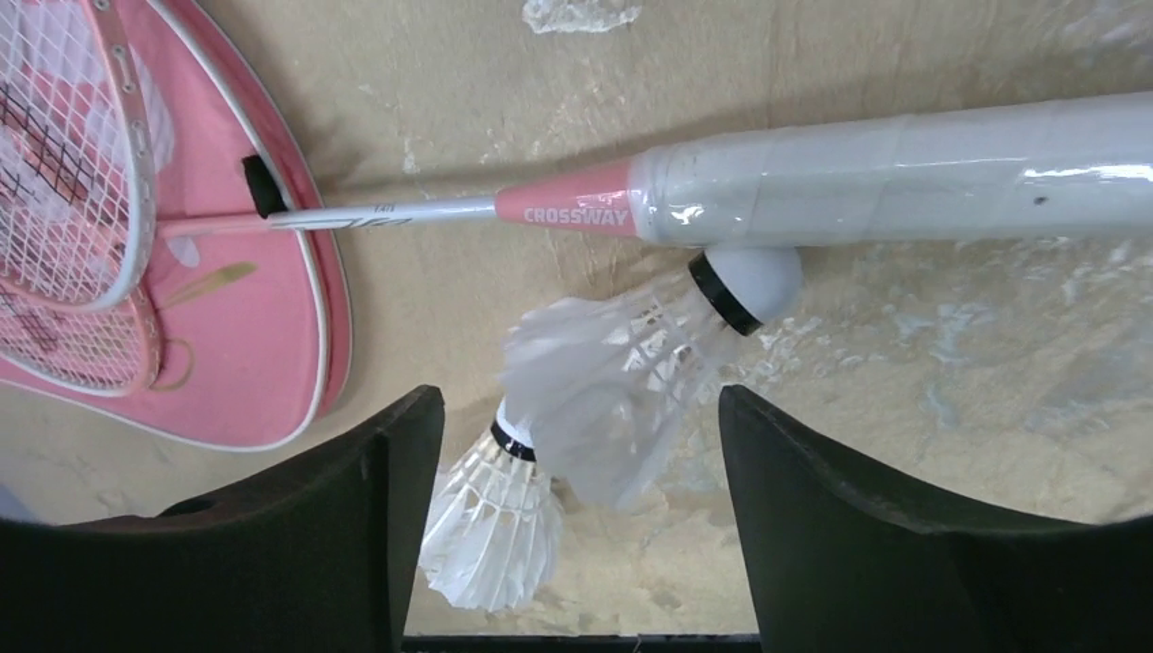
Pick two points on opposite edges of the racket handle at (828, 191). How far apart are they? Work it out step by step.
Physical span ≈ 2.6 cm
Opposite edges: (822, 125), (833, 244)
Span in the image = √((833 − 822)² + (244 − 125)²) = 120 px
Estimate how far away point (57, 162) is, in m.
0.24
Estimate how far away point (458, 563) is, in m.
0.21
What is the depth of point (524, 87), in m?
0.17
